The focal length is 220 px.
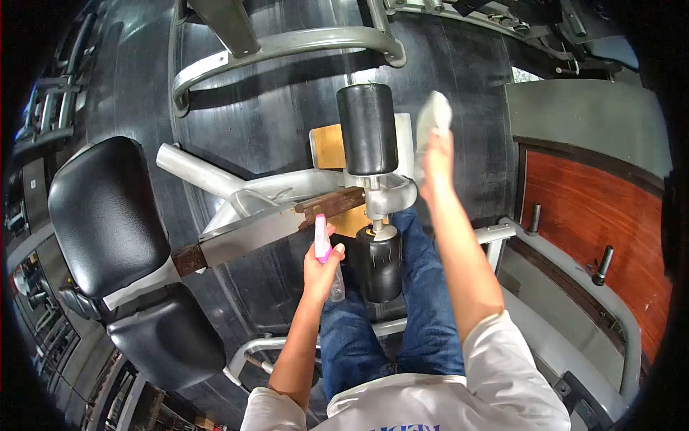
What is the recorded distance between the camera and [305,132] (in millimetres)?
855

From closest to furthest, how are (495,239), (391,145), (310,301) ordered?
(310,301)
(391,145)
(495,239)

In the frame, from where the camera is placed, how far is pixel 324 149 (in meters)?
0.782

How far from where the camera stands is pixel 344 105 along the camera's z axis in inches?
16.37

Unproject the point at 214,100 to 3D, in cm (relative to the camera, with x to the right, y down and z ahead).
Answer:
(-57.2, -56.4, 74.6)

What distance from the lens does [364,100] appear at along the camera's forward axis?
38.9cm

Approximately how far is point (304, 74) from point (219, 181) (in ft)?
1.929

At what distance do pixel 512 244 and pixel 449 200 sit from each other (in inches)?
48.19

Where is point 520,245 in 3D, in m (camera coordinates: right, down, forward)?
(1.058, 0.114, 0.986)

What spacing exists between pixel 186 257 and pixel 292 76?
0.799 metres

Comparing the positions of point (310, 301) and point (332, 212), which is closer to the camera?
point (310, 301)

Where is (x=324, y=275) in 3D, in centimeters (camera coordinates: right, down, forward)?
(-3.1, 8.8, 38.3)

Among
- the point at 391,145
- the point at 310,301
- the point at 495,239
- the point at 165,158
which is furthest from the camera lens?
the point at 495,239

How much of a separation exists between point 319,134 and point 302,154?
161 millimetres

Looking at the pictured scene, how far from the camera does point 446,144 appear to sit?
0.337m

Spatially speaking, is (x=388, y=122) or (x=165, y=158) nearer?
(x=388, y=122)

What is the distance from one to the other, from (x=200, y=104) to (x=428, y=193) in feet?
3.352

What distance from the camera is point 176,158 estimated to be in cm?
76.7

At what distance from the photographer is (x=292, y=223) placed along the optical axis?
1.624 ft

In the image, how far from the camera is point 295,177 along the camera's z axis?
849 mm

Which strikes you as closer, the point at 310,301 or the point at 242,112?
the point at 310,301

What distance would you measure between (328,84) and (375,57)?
0.798 ft

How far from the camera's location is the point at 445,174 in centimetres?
32.1
